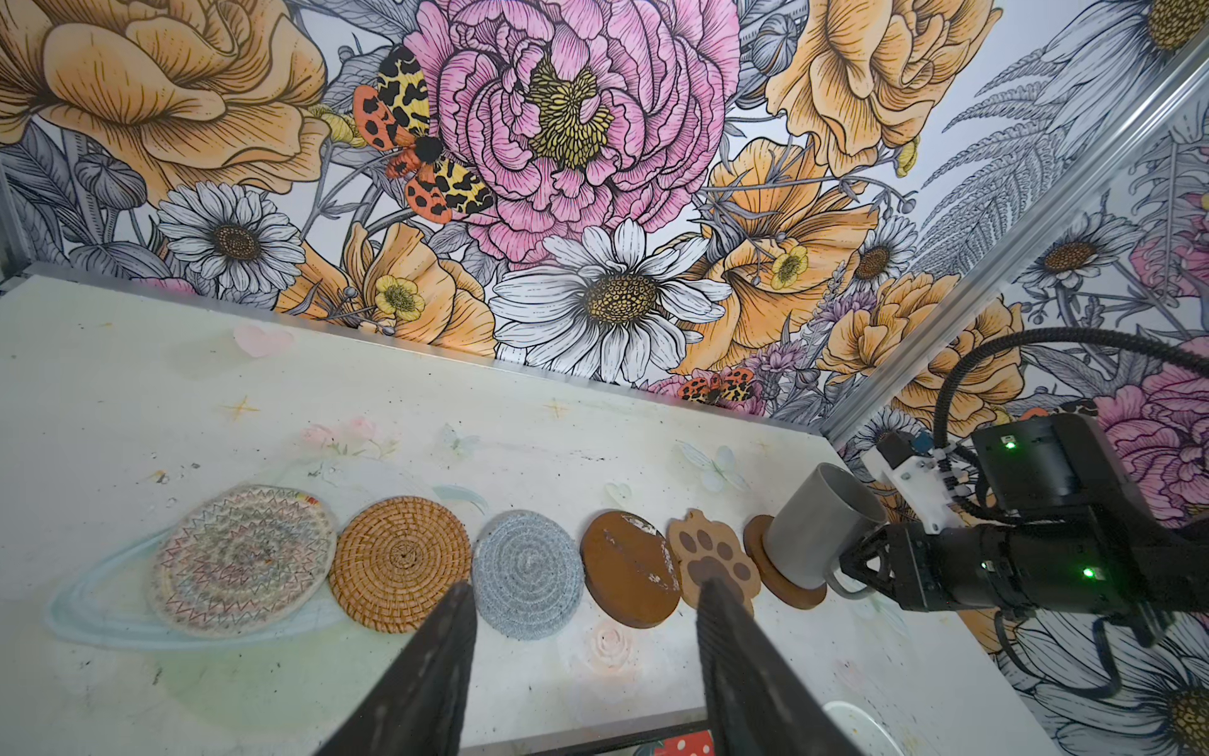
How far off is the tall grey cup from whoever took this picture? -> Roughly 18.3 in
Sanity check: how long is the tall grey cup really? -> Roughly 5.3 in
